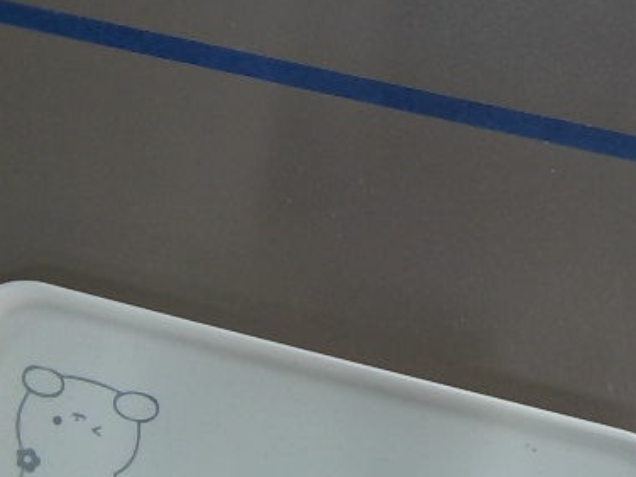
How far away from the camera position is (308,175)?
13.07 inches

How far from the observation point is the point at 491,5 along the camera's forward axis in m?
0.324

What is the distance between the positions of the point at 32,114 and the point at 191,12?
8.2cm

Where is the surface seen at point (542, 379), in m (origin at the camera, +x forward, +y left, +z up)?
(0.314, -0.092, -0.058)

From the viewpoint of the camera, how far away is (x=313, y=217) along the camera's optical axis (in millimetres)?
331

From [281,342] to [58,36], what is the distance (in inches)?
6.45

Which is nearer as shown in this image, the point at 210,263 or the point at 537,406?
the point at 537,406

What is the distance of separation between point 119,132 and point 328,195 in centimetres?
9.4

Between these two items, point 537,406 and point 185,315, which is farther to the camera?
point 185,315

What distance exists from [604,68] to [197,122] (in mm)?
173

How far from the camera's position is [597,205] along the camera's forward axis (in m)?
0.314

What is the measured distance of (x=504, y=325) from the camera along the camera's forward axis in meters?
0.317

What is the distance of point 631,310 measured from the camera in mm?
310

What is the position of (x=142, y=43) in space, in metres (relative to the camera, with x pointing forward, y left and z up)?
(0.345, 0.074, 0.084)

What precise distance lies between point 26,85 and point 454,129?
0.185 meters

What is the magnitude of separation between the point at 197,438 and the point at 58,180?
0.413ft

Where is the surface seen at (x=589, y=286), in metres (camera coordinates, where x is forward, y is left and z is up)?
(0.313, -0.112, -0.020)

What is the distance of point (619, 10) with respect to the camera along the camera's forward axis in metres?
0.316

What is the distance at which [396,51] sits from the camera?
329 millimetres

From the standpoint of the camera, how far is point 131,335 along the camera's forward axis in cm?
33.7
